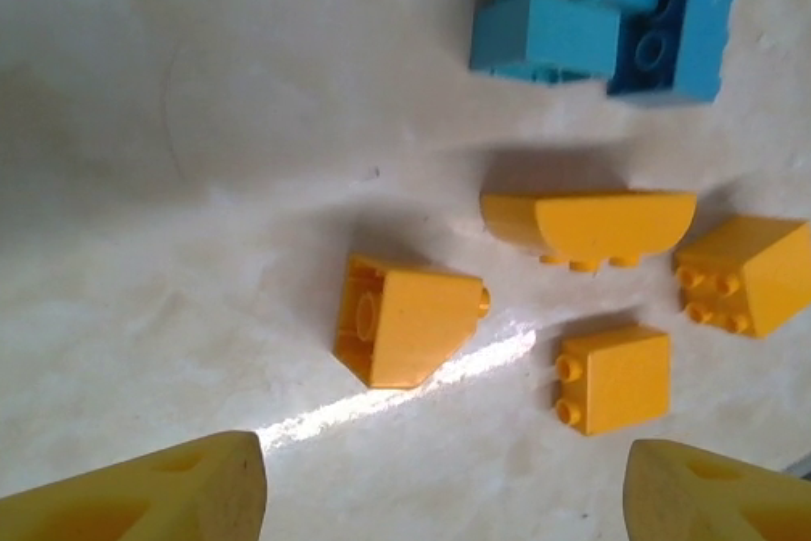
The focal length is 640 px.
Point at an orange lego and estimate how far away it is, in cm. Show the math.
Position in the image: (404, 326)
Edges: (398, 388), (421, 270)
Size in pixels = sqrt((421 - 398)**2 + (388 - 270)**2) = 120 px
Real size ~ 3.2 cm
Depth = focal length * real size / size in pixels = 640 * 3.2 / 120 = 17.1 cm
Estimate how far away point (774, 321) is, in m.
0.23
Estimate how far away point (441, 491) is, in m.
0.21
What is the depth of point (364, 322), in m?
0.18
